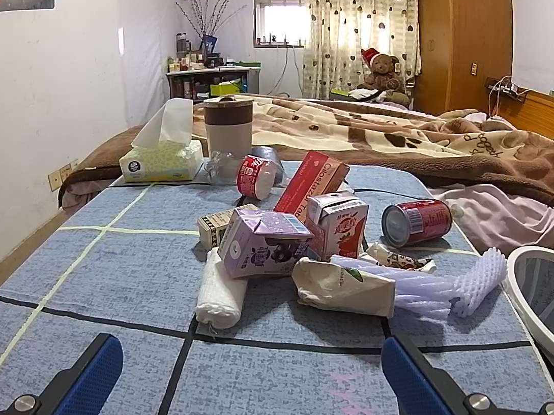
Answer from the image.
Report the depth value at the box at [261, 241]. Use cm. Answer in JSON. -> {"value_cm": 25.7}
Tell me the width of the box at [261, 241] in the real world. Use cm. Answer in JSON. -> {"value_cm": 7.8}
